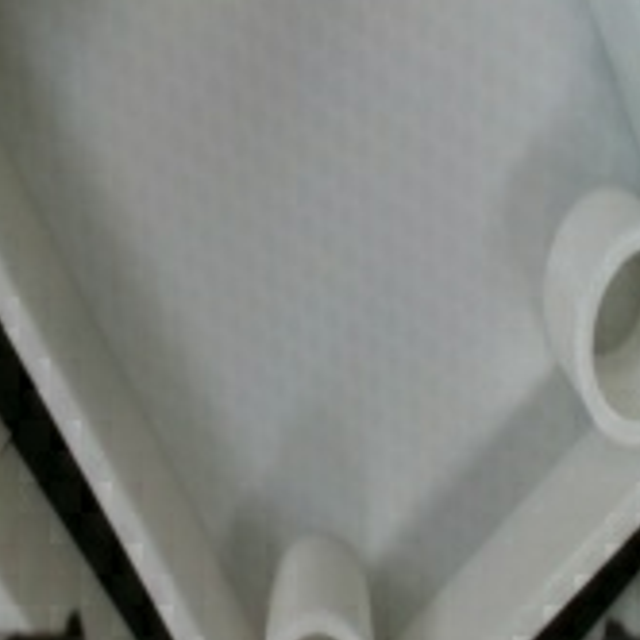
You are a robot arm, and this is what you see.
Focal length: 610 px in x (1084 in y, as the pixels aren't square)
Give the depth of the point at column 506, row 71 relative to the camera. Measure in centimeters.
16.9 cm
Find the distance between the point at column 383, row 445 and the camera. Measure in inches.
7.4 in
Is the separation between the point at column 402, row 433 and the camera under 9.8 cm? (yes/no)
No
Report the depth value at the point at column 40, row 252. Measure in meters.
0.170 m
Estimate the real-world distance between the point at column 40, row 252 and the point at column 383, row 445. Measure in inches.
4.1 in
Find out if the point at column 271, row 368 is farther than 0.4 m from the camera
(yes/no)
No
